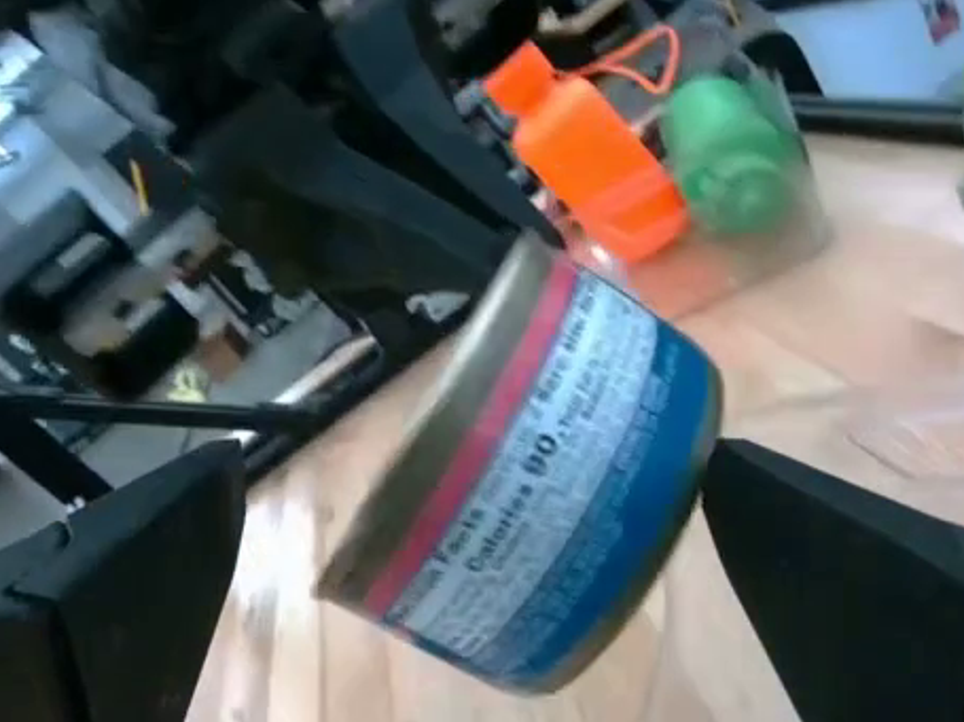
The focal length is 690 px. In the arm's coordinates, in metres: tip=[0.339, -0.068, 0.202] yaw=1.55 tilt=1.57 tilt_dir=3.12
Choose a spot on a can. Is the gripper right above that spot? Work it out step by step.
Can: pixel (498, 557)
Where the gripper would land: below the picture
Gap right in the picture ≈ -0.002 m
Gap up in the picture ≈ -0.014 m (measured in the arm's xy plane; from this camera angle, the point appears above the landing spot)
Picture right, in the arm's axes = (cos(yaw), sin(yaw)) = (cos(1.55), sin(1.55)) = (0.021, 1.000)
Picture up, in the arm's axes = (-sin(yaw), cos(yaw)) = (-1.000, 0.021)
Move = gap right × picture right + gap up × picture up = -0.002 × (0.021, 1.000) + (-0.014) × (-1.000, 0.021) = (0.014, -0.002) m
Target = tip + move = (0.339, -0.068) + (0.014, -0.002) = (0.353, -0.070) m
Length of the move = √(0.014² + (-0.002)²) = 0.014 m
Lined up (within 0.02 m)? 0.014 < 0.02, so yes
